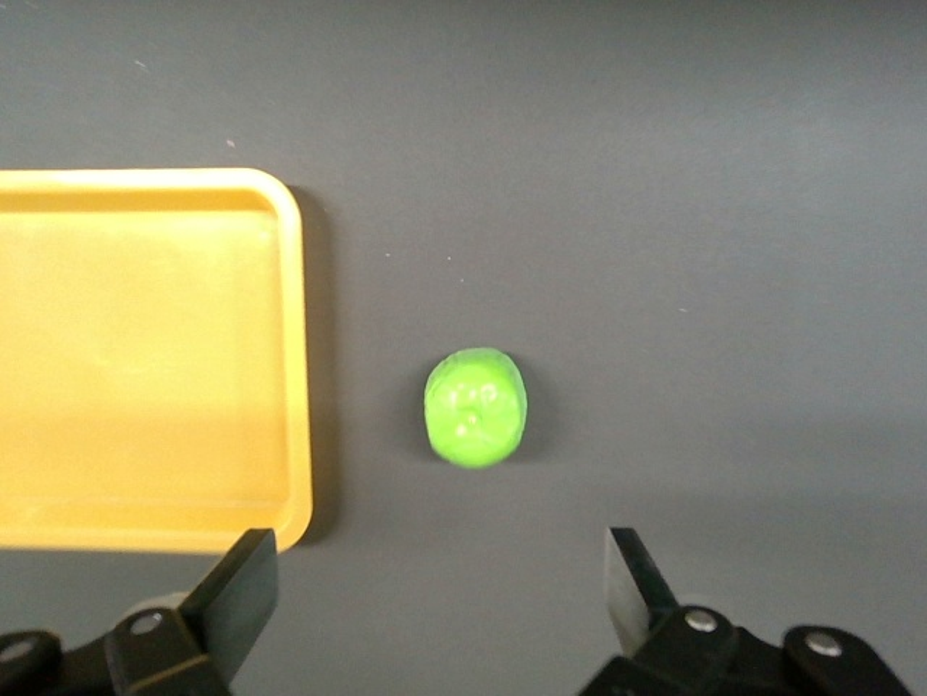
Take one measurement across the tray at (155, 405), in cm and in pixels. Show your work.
Physical size ≈ 26.4 cm
Edge pixels: (155, 170), (155, 550)
Apparent size = 550 - 170 = 380 px
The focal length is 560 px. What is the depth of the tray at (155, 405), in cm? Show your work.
Distance = focal length · physical size / apparent size = 560 · 26.4 / 380 = 38.9 cm
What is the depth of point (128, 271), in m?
0.401
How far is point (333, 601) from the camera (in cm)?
42.5
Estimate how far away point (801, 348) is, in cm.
38.4
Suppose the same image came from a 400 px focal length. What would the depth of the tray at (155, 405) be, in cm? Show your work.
Distance = focal length · physical size / apparent size = 400 · 26.4 / 380 = 27.8 cm
